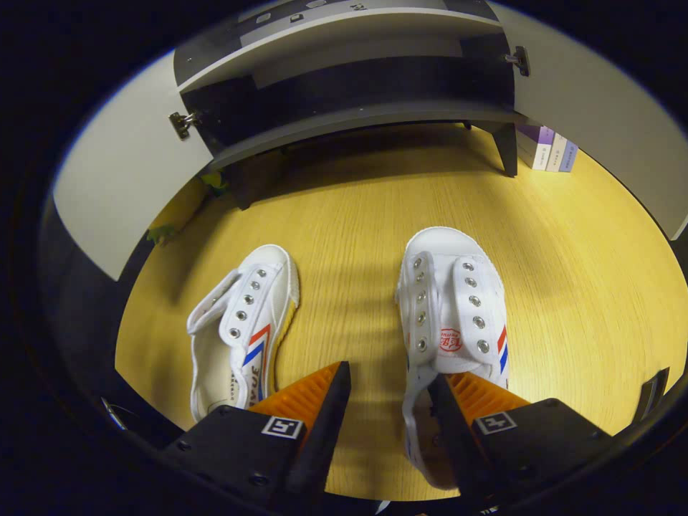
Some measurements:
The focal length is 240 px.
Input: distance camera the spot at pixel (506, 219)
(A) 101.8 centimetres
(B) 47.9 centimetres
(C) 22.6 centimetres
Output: (C) 22.6 centimetres
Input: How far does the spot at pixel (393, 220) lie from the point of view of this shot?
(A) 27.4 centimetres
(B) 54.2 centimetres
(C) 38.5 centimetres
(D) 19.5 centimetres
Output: (A) 27.4 centimetres
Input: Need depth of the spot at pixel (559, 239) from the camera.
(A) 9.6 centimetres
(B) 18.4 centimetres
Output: (B) 18.4 centimetres
